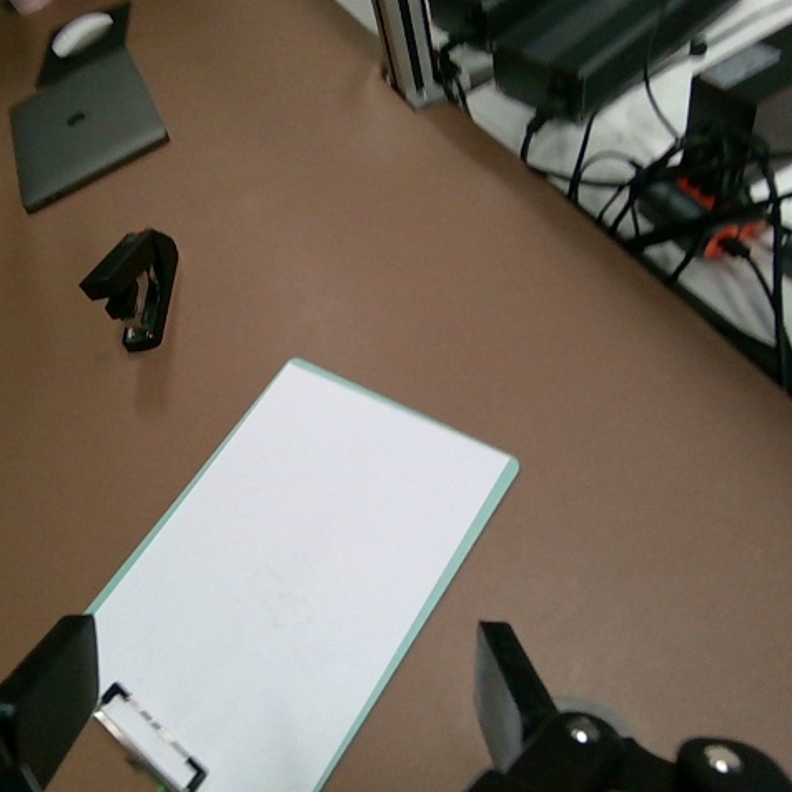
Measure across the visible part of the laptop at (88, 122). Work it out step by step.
Real size ≈ 20.9 cm
Edges: (17, 161), (146, 92)
Size in the image = sqrt((146 - 17)^2 + (161 - 92)^2) = 146 px
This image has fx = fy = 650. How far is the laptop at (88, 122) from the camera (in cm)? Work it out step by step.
Distance = focal length * real size / size in the image = 650 * 20.9 / 146 = 93.0 cm
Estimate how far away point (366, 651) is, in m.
0.412
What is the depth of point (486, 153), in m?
0.647
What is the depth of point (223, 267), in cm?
66.7
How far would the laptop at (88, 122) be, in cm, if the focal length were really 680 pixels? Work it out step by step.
Distance = focal length * real size / size in the image = 680 * 20.9 / 146 = 97.3 cm
